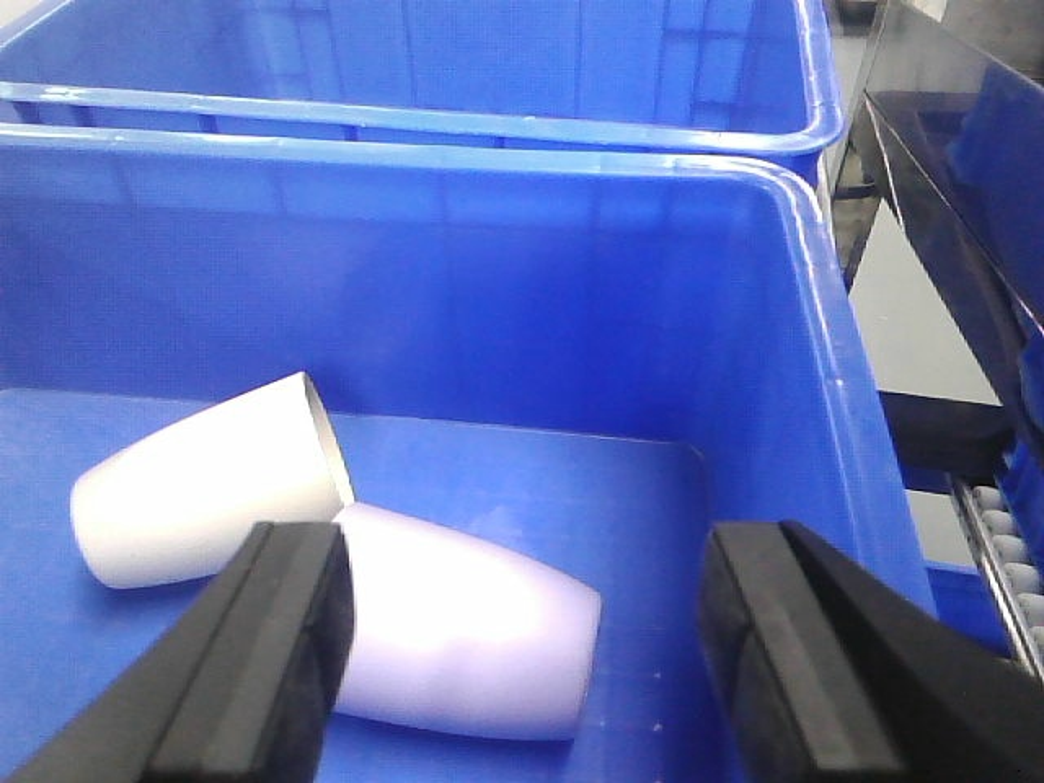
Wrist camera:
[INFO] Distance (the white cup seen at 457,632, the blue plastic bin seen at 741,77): 473 millimetres
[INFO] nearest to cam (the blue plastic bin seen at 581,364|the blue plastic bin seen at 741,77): the blue plastic bin seen at 581,364
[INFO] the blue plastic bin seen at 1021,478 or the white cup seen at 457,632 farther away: the blue plastic bin
